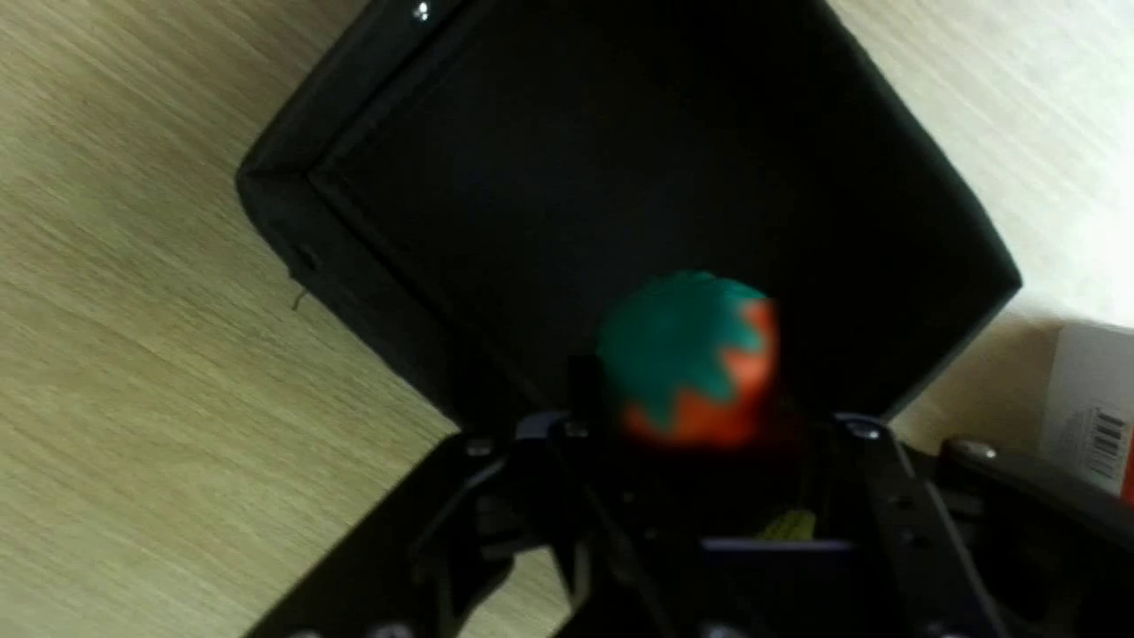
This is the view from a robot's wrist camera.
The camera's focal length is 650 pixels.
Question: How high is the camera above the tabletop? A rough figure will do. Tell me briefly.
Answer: The camera is at 234 mm.

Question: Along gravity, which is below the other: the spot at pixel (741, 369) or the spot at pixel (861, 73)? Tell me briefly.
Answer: The spot at pixel (861, 73) is lower.

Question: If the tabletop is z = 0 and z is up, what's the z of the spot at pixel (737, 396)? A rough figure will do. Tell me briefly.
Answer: It's 105 mm up.

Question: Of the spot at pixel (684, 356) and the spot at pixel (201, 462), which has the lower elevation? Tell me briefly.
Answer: It's the spot at pixel (201, 462).

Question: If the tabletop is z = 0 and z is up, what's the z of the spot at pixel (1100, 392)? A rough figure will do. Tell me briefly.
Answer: Its height is 26 mm.

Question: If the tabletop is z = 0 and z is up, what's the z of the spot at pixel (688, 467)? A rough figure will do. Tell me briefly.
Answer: It's 107 mm up.

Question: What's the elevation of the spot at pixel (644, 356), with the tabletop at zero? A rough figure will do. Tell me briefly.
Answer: It's 94 mm up.

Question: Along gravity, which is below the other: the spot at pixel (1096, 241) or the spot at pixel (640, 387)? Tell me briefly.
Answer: It's the spot at pixel (1096, 241).

